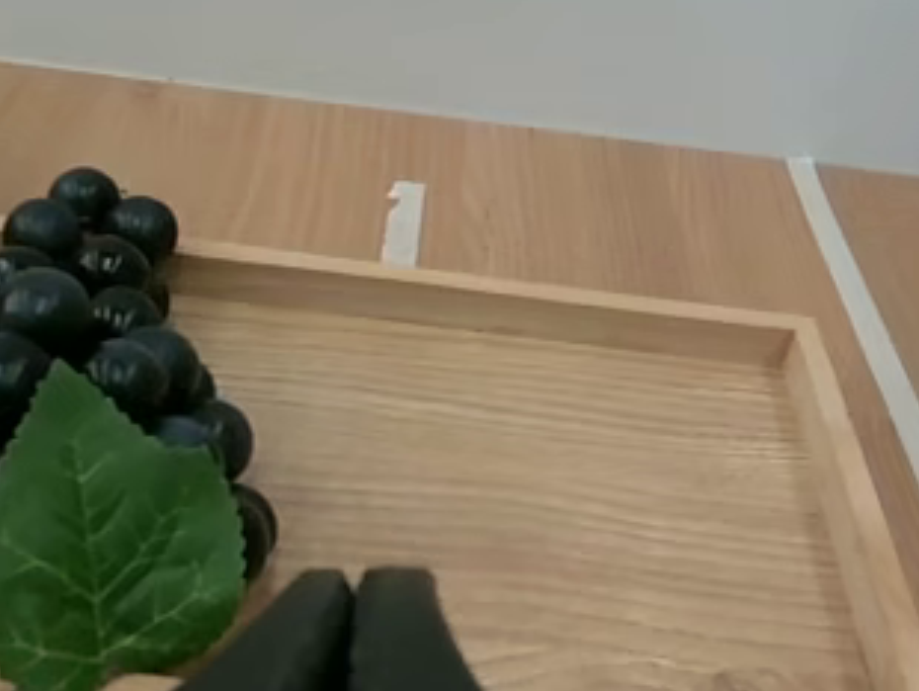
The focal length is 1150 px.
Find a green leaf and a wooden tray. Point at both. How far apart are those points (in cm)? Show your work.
Green leaf: at (102, 544), depth ≈ 21.9 cm
Wooden tray: at (626, 484), depth ≈ 30.7 cm
Difference across the image ≈ 11.0 cm
Depth difference = 30.7 − 21.9 = 8.8 cm
Straight-line distance = √(difference across the image² + depth difference²) = √(11.0² + 8.8²) = 14.1 cm
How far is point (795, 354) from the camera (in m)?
0.346
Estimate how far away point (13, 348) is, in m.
0.232
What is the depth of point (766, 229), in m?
0.443
